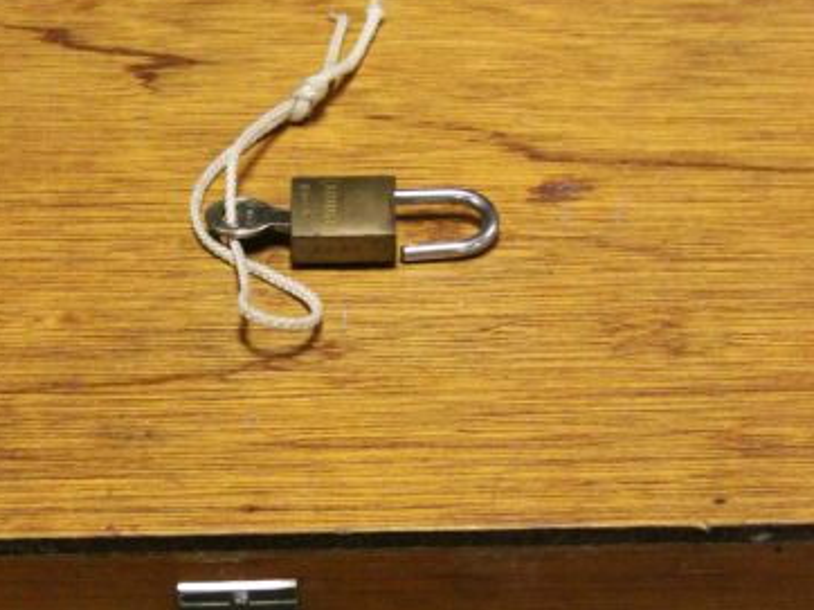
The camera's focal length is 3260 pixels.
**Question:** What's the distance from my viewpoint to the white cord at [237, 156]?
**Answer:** 100.7 cm

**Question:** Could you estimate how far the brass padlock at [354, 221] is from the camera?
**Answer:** 98.2 cm

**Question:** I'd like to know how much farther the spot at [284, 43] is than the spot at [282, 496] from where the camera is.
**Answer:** 14.3 cm

